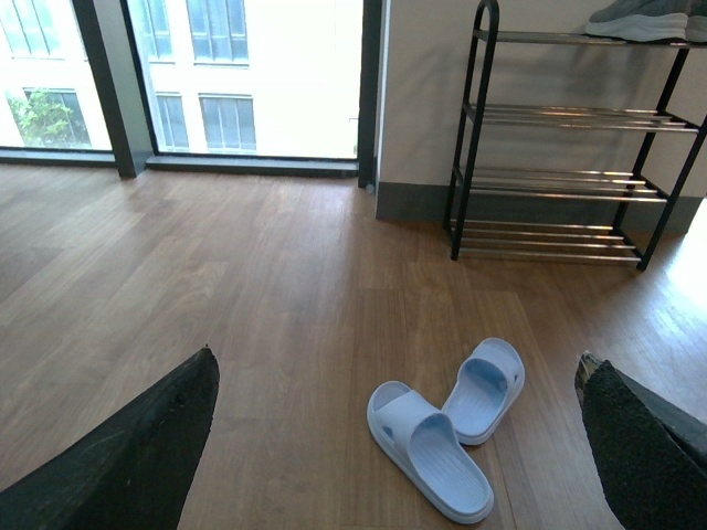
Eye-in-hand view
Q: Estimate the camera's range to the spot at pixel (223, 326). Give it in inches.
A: 35.1 in or so.
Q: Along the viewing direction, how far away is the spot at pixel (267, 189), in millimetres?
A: 1532 mm.
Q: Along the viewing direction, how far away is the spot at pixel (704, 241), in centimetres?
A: About 123.4 cm from the camera.
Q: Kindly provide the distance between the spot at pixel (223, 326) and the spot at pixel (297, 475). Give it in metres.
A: I'd say 0.371 m.
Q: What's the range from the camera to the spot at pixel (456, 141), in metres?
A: The camera is 1.195 m from the spot at pixel (456, 141).
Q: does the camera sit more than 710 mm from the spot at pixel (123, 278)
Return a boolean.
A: True
